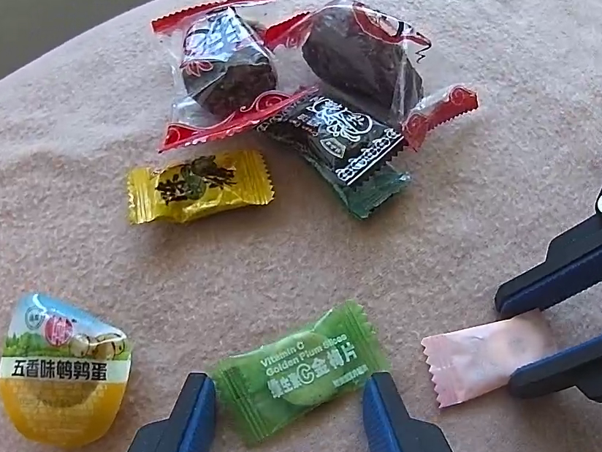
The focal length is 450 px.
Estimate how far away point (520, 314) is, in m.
0.13
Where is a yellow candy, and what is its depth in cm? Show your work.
Location: (196, 186)
Endpoints: (127, 201), (270, 175)
Span in pixels = √((270 − 127)² + (201 − 175)²) = 145 px
True span ≈ 4.9 cm
Distance from the camera = focal length × true span ÷ span in pixels = 450 × 4.9 ÷ 145 = 15.2 cm
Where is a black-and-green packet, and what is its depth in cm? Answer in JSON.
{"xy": [350, 150], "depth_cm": 14.1}
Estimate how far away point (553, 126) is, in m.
0.16
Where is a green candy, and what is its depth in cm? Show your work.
Location: (306, 369)
Endpoints: (283, 337), (315, 407)
Span in pixels = √((315 − 283)² + (407 − 337)²) = 77 px
True span ≈ 2.2 cm
Distance from the camera = focal length × true span ÷ span in pixels = 450 × 2.2 ÷ 77 = 12.9 cm
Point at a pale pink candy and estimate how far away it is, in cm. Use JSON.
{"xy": [474, 362], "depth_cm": 12.4}
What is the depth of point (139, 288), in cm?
13.7
